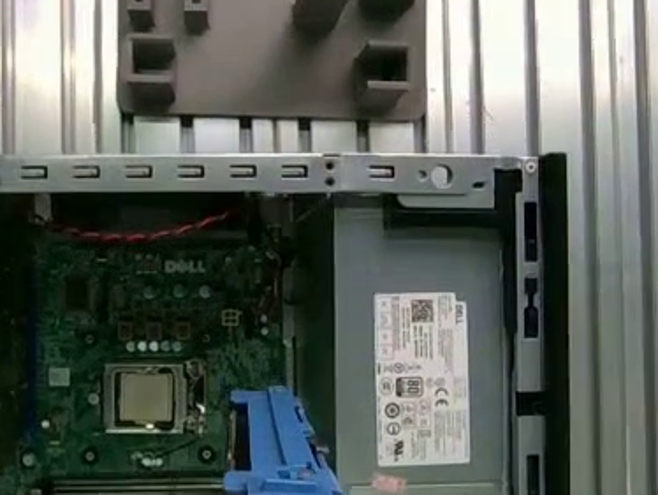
- For point (442, 397) and point (134, 25), whose distance to the camera is larger?
1) point (134, 25) 2) point (442, 397)
- 1
- For point (224, 124) and point (169, 166), whose distance to the camera is larger?
1) point (224, 124) 2) point (169, 166)
- 1
- For point (340, 451) and point (322, 92), whose distance to the camera is larger?
1) point (340, 451) 2) point (322, 92)
- 2
- Estimate depth: point (166, 398).
1) 90.5 cm 2) 9.6 cm 3) 42.8 cm 4) 20.3 cm
- 3
